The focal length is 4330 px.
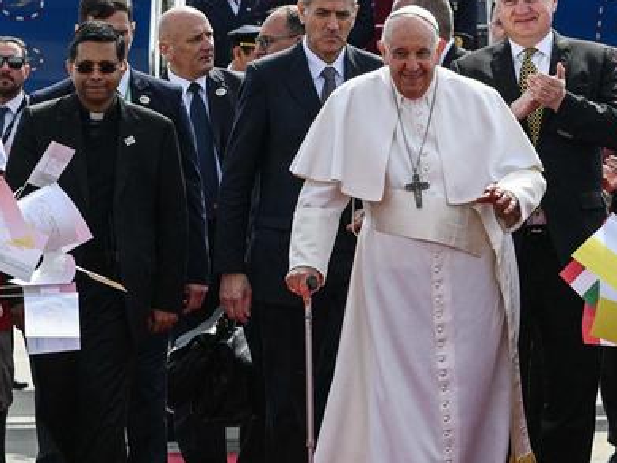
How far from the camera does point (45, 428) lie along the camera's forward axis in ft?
58.4

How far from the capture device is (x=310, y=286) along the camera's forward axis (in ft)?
48.1

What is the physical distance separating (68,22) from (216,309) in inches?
627

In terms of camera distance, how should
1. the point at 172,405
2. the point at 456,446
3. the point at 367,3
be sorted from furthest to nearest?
the point at 367,3
the point at 172,405
the point at 456,446

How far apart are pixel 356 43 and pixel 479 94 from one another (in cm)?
1246

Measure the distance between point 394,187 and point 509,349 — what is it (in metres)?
0.69

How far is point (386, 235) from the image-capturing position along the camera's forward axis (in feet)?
48.3

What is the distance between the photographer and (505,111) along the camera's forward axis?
1488 cm

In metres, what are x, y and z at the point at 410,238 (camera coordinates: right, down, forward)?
(0.34, 0.02, 14.66)

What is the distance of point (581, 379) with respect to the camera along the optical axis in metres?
15.8

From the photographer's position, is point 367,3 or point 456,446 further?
point 367,3

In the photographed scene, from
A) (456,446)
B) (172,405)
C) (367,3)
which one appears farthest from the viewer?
(367,3)

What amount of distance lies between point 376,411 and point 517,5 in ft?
6.84

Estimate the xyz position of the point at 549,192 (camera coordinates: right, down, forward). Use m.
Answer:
(0.88, -0.14, 15.72)

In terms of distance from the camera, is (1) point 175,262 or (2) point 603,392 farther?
(2) point 603,392

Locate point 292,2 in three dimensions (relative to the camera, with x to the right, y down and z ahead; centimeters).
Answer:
(-10, -144, 2728)

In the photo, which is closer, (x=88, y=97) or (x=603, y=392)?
(x=88, y=97)

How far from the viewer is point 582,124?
15587 millimetres

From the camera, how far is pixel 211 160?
20.7 metres

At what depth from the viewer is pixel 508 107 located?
15.5 m

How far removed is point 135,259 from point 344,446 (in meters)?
1.83

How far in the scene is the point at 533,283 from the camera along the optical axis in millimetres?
15786

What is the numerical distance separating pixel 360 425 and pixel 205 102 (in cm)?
631
